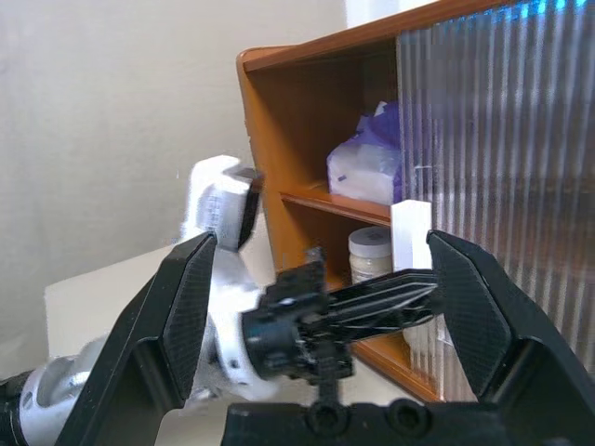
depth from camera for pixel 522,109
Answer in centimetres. 18.8 centimetres
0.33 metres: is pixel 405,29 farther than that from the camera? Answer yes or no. no
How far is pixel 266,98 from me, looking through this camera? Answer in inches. 15.7 inches
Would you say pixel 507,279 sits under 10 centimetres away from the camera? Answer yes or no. yes
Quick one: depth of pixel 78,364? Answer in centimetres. 23.6 centimetres
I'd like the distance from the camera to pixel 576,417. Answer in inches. 2.4 inches
